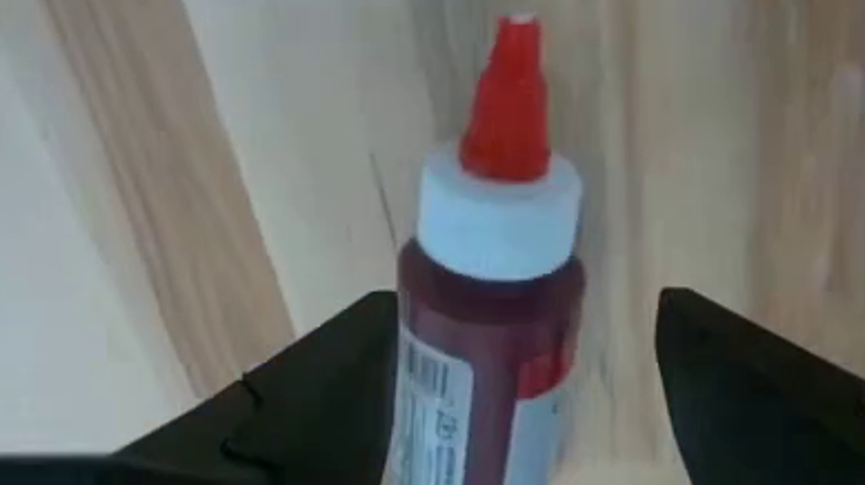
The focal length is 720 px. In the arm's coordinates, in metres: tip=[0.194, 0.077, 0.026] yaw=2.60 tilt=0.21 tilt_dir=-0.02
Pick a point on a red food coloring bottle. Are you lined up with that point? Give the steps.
Red food coloring bottle: pixel (490, 377)
Spot straight below the gripper: (533, 325)
Offset right in the image ≈ -0.006 m
Offset up in the image ≈ -0.007 m
Image right, in the arm's axes = (cos(yaw), sin(yaw)) = (cos(2.60), sin(2.60)) = (-0.857, 0.516)
Image up, in the arm's axes = (-sin(yaw), cos(yaw)) = (-0.516, -0.857)
Move = offset right × image right + offset up × image up = -0.006 × (-0.857, 0.516) + (-0.007) × (-0.516, -0.857) = (0.009, 0.003) m
Target = tip + move = (0.194, 0.077) + (0.009, 0.003) = (0.203, 0.080) m
Distance to move = √(0.009² + 0.003²) = 0.009 m
Lined up (within 0.02 m)? 0.009 < 0.02, so yes
